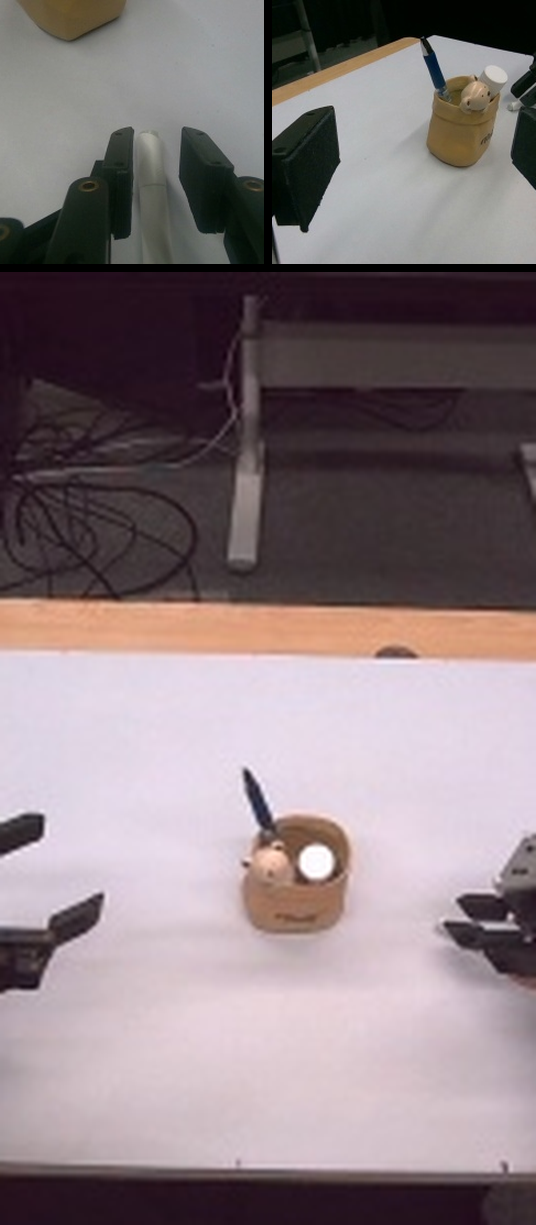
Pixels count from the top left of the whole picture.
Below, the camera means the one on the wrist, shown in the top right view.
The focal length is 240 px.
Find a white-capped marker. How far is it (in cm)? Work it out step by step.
Location: (493, 79)
Edges: (484, 70), (501, 87)
Span in pixels = sqrt((501 - 484)**2 + (87 - 70)**2) = 24 px
Real span ~ 2.4 cm
Depth = focal length * real span / span in pixels = 240 * 2.4 / 24 = 24.0 cm
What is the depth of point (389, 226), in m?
0.226
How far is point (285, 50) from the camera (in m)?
1.667
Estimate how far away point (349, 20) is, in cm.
245.9
